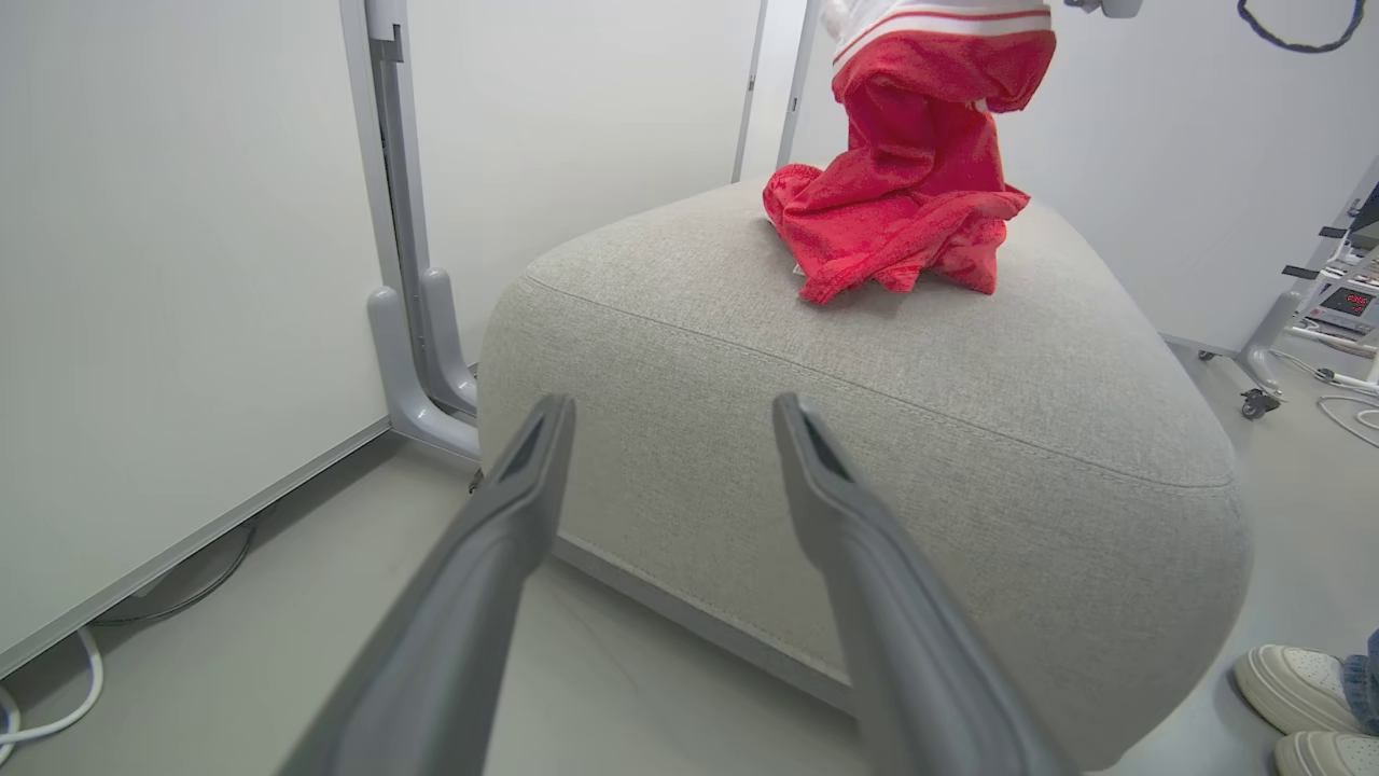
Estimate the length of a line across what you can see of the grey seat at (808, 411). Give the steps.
Actual size ~ 51.6 cm
Edges: (491, 316), (1251, 544)
Apparent size = sqrt((1251 - 491)**2 + (544 - 316)**2) = 793 px
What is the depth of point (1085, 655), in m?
0.284
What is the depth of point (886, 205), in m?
0.372
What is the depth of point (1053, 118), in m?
1.103
